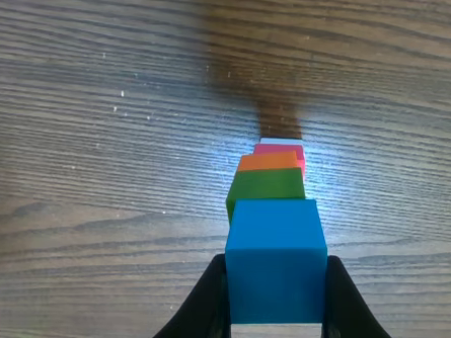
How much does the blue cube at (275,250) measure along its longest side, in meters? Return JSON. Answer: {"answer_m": 0.036}
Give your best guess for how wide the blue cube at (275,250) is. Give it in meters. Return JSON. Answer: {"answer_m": 0.025}
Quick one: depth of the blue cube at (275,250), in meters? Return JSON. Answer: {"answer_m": 0.083}
